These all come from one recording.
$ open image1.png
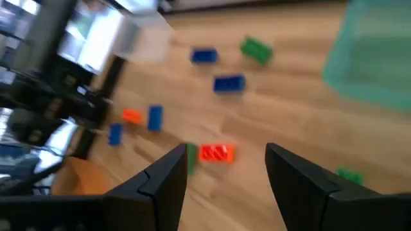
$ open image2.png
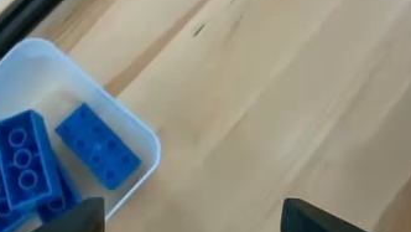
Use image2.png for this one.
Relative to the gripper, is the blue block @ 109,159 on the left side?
Yes

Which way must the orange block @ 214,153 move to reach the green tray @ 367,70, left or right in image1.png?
Right

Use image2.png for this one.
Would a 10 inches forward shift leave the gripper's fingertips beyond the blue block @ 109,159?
Yes

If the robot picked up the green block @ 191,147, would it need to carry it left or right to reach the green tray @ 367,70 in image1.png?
Right

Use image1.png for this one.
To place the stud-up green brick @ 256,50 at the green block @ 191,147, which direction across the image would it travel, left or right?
Left

